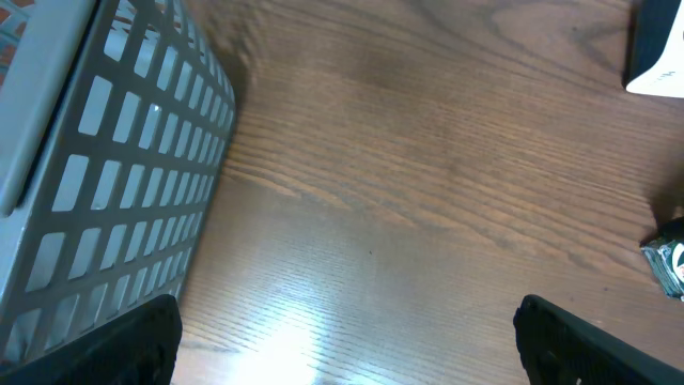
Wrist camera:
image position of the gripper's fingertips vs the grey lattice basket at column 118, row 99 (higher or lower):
lower
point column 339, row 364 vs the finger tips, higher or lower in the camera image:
lower
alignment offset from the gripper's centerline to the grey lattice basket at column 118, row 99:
left 11.1 centimeters, up 3.9 centimeters
